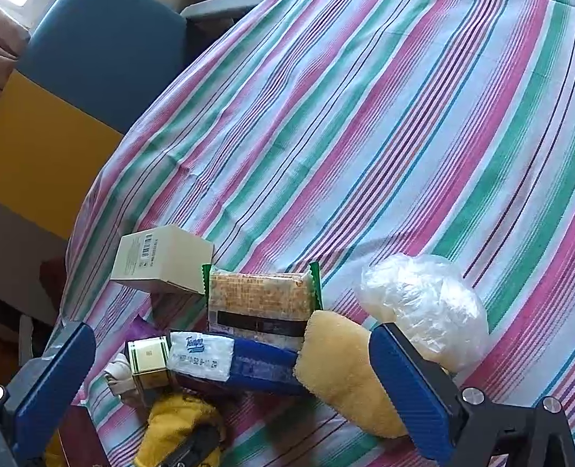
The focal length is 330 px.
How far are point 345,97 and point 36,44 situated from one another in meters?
0.895

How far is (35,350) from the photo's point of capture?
32.23 inches

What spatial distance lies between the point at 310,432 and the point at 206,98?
1.265ft

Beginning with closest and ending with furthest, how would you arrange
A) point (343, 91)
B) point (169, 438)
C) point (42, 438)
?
point (42, 438) → point (169, 438) → point (343, 91)

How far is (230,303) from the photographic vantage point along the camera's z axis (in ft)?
0.734

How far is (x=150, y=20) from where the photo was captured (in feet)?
2.278

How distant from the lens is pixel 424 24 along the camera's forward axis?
23.0cm

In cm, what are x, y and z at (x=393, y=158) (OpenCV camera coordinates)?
(7.4, -5.1, 21.6)

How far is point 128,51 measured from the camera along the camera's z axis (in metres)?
0.704

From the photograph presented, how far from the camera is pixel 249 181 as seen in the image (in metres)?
0.302

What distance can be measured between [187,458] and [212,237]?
0.199 m

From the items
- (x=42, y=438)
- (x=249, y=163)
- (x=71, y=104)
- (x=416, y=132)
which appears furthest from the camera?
(x=71, y=104)

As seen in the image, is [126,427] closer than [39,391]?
No

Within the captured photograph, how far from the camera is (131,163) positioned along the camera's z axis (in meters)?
0.392

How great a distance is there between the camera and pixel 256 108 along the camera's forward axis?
33.5 centimetres

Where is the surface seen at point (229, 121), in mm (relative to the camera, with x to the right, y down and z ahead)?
(-64, -129, 358)

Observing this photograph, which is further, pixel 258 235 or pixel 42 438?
pixel 258 235

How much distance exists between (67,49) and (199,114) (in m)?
0.624

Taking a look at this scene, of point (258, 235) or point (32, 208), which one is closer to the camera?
point (258, 235)

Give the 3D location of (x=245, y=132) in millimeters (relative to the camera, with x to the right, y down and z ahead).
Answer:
(-41, -104, 329)

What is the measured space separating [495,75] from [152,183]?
1.251ft

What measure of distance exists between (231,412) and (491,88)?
295 millimetres

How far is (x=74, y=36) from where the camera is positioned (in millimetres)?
626
